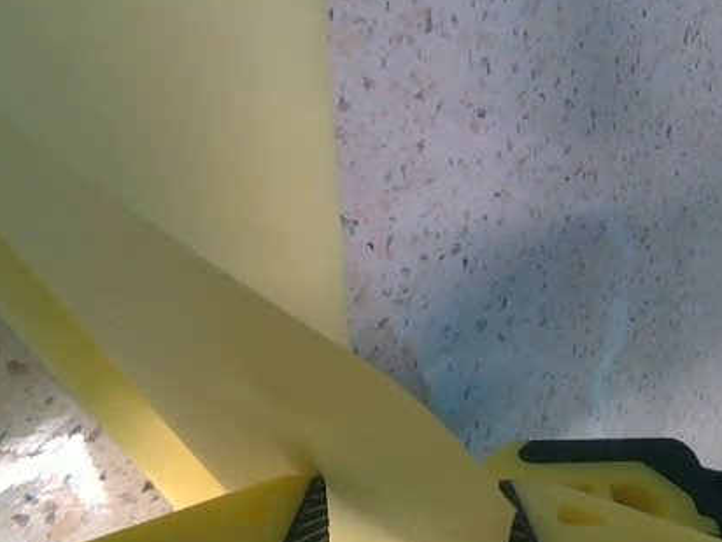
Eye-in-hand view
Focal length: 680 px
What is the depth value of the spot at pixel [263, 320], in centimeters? around 9.6 cm
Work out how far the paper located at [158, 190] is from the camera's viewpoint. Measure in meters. around 0.104 m
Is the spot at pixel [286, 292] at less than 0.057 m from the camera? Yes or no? no
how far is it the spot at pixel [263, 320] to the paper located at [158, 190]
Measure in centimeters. around 2.7 cm
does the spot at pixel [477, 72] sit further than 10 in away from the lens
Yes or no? no
